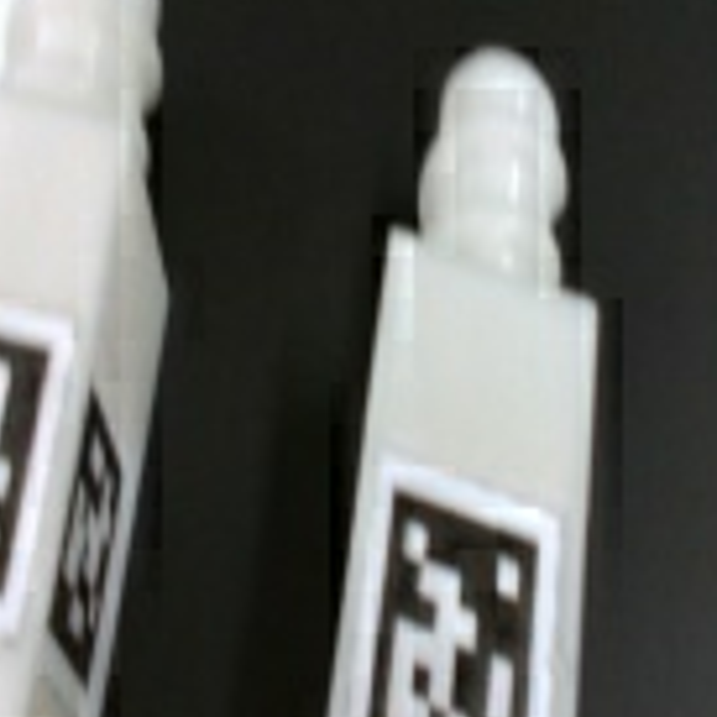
Prompt: Can you tell how far the spot at column 311, row 625 is from the camera? Answer in a sentence.
Response: The camera depth at the spot at column 311, row 625 is 13.3cm.

Prompt: Can you tell how far the spot at column 651, row 473 is from the camera? Answer in a sentence.
Response: The camera depth at the spot at column 651, row 473 is 14.1cm.

Prompt: Can you tell how far the spot at column 416, row 594 is from the camera? Answer in a sentence.
Response: The camera depth at the spot at column 416, row 594 is 10.4cm.

Prompt: Can you tell how far the spot at column 525, row 494 is from the camera? Answer in a sentence.
Response: The camera depth at the spot at column 525, row 494 is 10.8cm.

Prompt: Can you tell how far the spot at column 300, row 599 is from the camera? Answer in a sentence.
Response: The camera depth at the spot at column 300, row 599 is 13.4cm.

Prompt: Can you tell how far the spot at column 54, row 206 is from the camera? Answer in a sentence.
Response: The camera depth at the spot at column 54, row 206 is 11.6cm.

